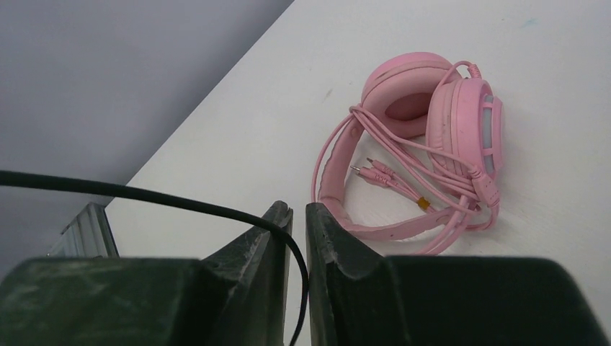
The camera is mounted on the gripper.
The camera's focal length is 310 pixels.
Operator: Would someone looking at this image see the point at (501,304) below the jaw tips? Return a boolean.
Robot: True
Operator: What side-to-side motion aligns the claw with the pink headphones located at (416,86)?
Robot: Right by 10.9 cm
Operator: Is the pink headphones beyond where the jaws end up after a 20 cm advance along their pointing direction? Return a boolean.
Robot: False
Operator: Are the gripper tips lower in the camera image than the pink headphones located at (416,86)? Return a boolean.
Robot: True
